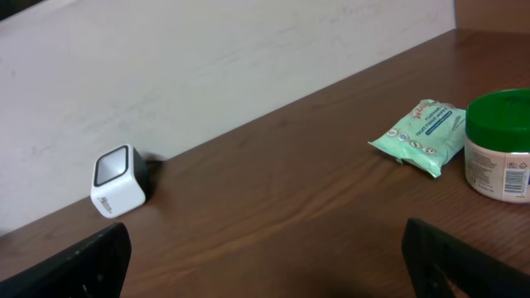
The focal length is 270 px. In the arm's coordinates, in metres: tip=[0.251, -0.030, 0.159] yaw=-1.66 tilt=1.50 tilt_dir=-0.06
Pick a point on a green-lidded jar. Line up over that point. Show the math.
Green-lidded jar: pixel (498, 118)
Spot straight below the gripper: below the picture
Offset right in the picture ≈ 0.175 m
Offset up in the picture ≈ 0.142 m
Picture right, in the arm's axes = (cos(yaw), sin(yaw)) = (cos(-1.66), sin(-1.66)) = (-0.089, -0.996)
Picture up, in the arm's axes = (-sin(yaw), cos(yaw)) = (0.996, -0.089)
Move = offset right × picture right + offset up × picture up = 0.175 × (-0.089, -0.996) + 0.142 × (0.996, -0.089) = (0.126, -0.187) m
New position = tip + move = (0.251, -0.030) + (0.126, -0.187) = (0.377, -0.217) m
Distance to move = √(0.126² + (-0.187)²) = 0.225 m
Lined up to begin with (within 0.02 m)? 0.225 ≥ 0.02, so no
